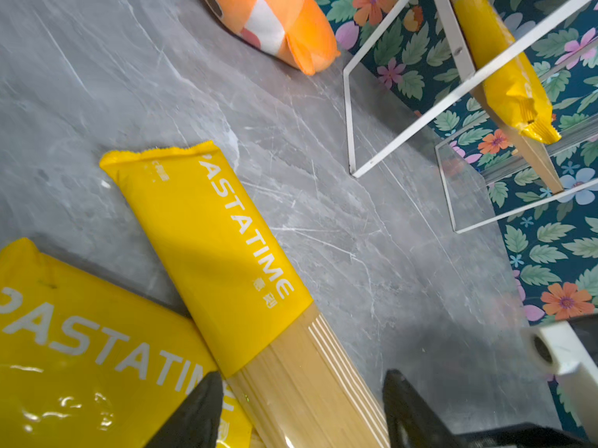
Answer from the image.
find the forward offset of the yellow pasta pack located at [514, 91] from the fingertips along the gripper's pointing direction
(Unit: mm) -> 181 mm
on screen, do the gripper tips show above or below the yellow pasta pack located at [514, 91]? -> Below
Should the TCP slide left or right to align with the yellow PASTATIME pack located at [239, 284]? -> Left
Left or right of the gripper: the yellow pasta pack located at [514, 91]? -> Right
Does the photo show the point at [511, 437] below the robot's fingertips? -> Yes
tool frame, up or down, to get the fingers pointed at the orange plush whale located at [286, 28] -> Up
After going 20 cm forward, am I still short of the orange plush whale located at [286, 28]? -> Yes
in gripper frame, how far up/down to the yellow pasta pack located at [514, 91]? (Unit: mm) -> 92 mm up
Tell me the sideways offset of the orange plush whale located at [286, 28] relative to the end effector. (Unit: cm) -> 1.7 cm to the left
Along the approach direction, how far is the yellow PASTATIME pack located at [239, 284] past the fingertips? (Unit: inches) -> 3.3 in
